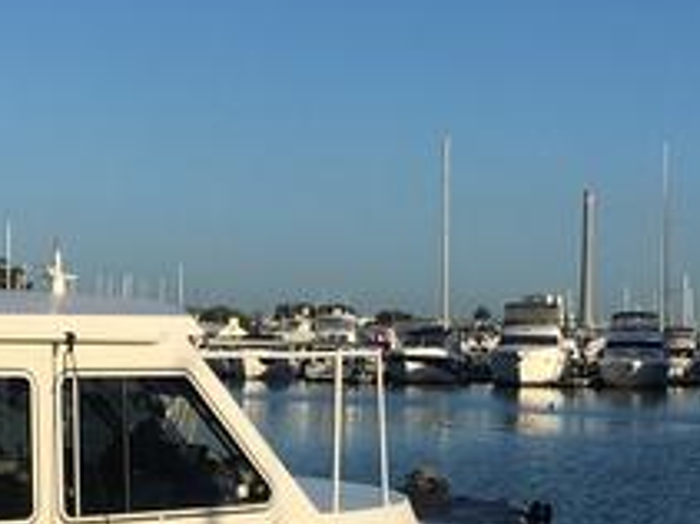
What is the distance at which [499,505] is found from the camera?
11.0 meters

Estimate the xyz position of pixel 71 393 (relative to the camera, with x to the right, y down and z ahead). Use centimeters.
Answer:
(-123, 58, 810)

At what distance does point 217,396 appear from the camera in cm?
857

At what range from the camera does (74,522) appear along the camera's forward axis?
7.99 metres

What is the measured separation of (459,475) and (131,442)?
36018 millimetres

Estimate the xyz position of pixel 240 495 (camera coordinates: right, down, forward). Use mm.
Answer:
(-514, 1102, 8650)

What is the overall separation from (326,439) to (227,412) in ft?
119

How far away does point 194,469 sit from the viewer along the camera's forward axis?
8496mm

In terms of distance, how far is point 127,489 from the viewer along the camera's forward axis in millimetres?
8225

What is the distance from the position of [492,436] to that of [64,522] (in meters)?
53.9

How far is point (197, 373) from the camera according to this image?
8.55m

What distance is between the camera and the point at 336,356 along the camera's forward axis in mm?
9161

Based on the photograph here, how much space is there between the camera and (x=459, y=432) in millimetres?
62705

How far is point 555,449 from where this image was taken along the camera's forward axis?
54.7 m

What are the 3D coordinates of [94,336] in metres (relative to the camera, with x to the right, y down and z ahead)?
(-1.15, 0.33, 8.23)

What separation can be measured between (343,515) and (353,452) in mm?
33822
